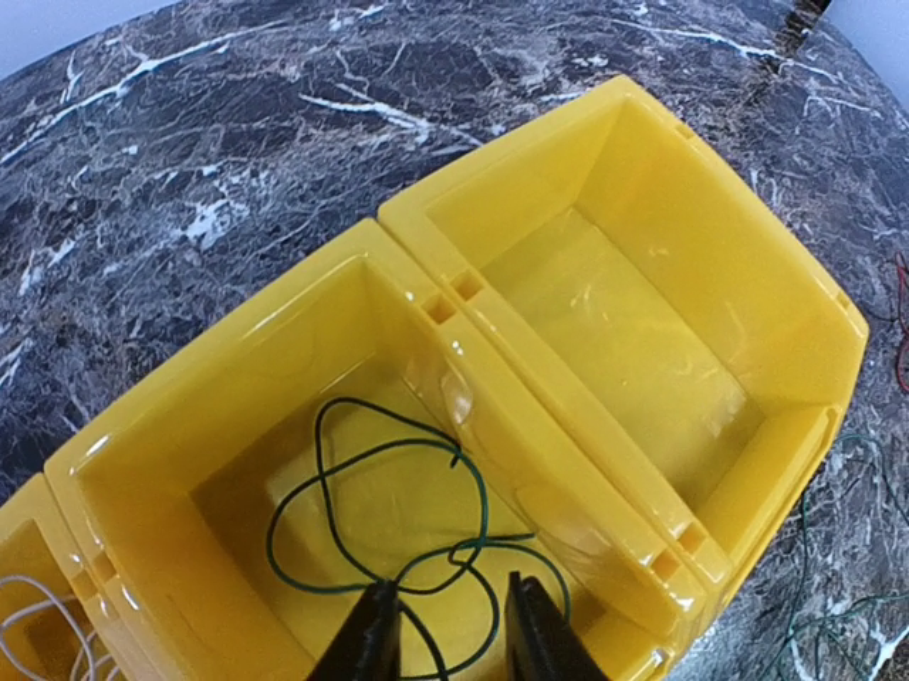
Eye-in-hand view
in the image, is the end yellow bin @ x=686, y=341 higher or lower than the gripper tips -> higher
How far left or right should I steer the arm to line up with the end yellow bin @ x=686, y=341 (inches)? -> 4.4 in right
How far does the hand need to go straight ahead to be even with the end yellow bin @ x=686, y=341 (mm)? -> 130 mm
